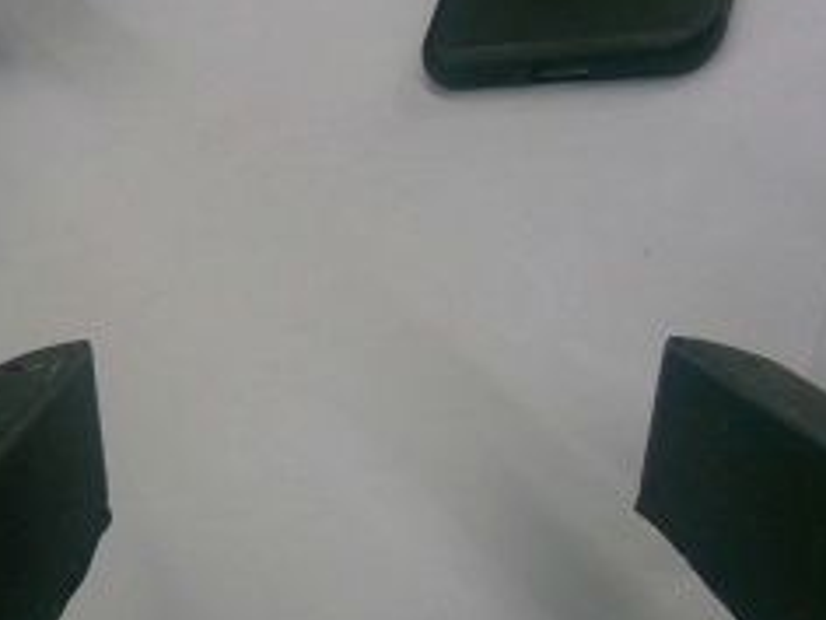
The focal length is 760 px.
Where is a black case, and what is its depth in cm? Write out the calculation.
Position in the image: (579, 26)
Edge pixels: (425, 36), (722, 36)
Span in the image = 722 − 425 = 297 px
Actual span ≈ 7.6 cm
Depth = focal length × actual span / span in the image = 760 × 7.6 / 297 = 19.4 cm
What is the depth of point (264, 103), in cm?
24.3
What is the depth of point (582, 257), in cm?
17.3
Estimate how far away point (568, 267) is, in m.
0.173
